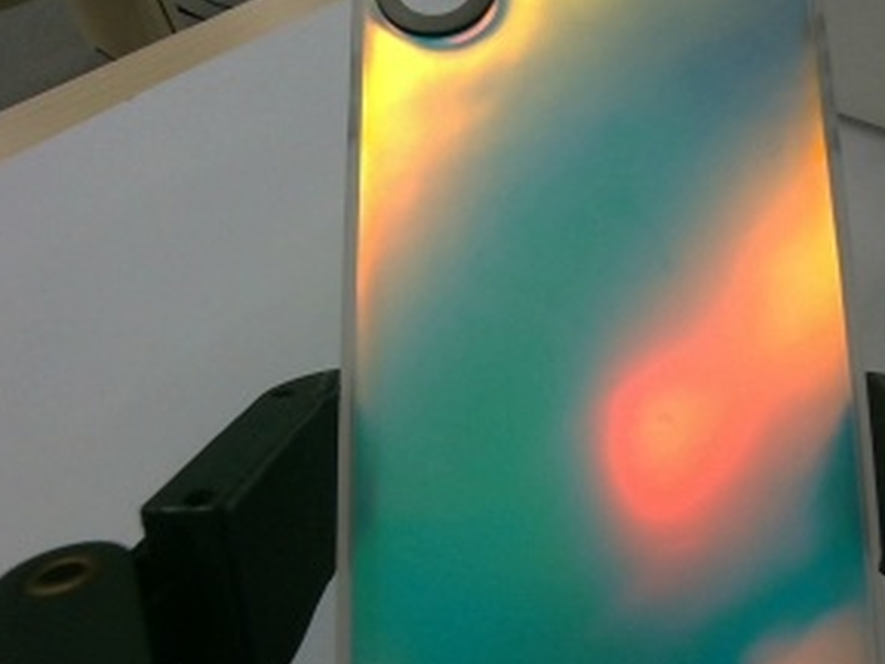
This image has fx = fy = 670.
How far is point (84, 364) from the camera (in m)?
0.233
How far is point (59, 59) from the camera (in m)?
1.810
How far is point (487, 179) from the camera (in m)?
0.083
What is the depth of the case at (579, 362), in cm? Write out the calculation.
Physical size: about 6.0 cm
Edge pixels: (348, 362), (846, 362)
Size in pixels = 846 - 348 = 498 px
Distance = focal length * physical size / size in pixels = 670 * 6.0 / 498 = 8.1 cm
